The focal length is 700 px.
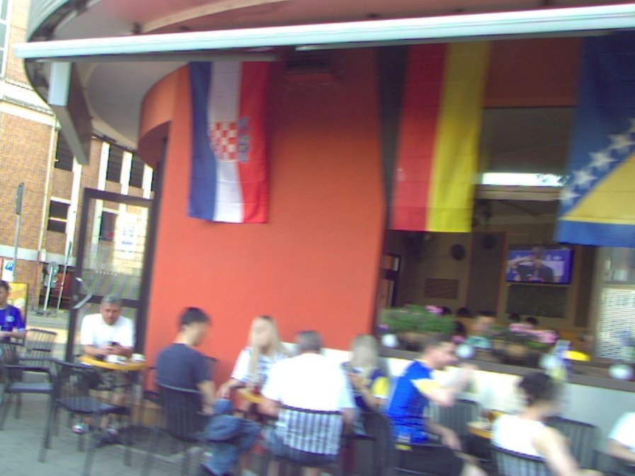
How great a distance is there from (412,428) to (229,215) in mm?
2956

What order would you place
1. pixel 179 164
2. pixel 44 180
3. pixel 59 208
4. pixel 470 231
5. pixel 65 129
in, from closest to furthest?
pixel 470 231 → pixel 179 164 → pixel 65 129 → pixel 44 180 → pixel 59 208

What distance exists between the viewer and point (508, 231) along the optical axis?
1504cm

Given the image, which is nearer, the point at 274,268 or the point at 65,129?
the point at 274,268

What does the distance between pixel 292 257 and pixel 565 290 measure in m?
9.02

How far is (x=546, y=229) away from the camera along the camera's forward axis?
1453 cm

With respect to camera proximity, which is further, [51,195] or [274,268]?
[51,195]

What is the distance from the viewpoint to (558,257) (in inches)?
561

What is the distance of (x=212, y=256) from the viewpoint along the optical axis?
22.8ft

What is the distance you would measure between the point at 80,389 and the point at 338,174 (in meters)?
3.00

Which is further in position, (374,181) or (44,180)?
(44,180)

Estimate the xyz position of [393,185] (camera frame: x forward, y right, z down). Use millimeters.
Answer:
(6017, 604, -408)

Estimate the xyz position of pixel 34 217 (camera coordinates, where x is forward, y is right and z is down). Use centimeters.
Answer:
(2931, -1237, -94)

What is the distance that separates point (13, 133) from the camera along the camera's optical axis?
2861 centimetres

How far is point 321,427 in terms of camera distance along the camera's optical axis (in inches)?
178

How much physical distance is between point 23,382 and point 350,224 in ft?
10.5

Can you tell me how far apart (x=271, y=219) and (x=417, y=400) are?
2.47 meters

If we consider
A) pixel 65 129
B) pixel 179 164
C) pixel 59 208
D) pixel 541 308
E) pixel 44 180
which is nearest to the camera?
pixel 179 164

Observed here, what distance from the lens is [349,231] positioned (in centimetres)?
641

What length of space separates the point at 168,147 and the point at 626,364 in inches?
192

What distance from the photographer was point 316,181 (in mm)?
6568

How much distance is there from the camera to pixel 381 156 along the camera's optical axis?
6412 millimetres

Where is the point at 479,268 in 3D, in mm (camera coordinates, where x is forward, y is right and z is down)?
(15304, 3280, 636)
